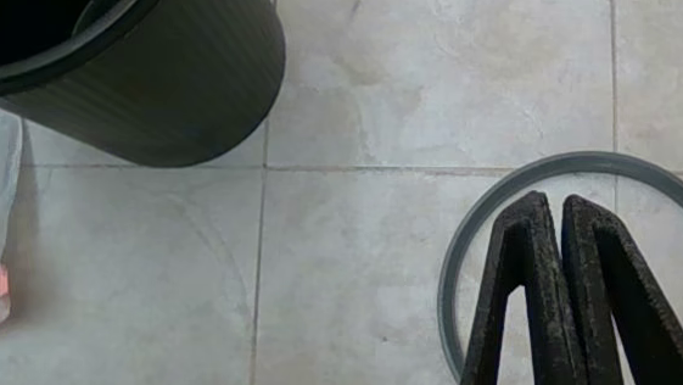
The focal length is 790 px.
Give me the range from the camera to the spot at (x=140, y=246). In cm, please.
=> 71.9 centimetres
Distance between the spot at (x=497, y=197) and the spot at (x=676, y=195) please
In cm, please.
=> 15.4 centimetres
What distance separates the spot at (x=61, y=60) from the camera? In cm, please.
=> 46.3 centimetres
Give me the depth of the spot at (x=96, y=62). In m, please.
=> 0.474 metres
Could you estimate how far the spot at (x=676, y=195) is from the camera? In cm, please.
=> 63.2 centimetres
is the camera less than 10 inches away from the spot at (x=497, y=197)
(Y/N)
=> N
